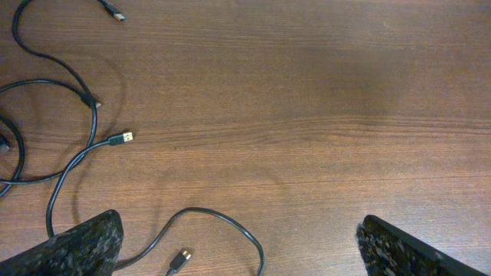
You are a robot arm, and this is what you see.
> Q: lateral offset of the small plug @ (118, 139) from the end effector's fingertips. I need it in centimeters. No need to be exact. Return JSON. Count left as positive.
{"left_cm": 18}
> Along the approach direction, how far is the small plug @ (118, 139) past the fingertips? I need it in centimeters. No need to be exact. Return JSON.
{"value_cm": 24}
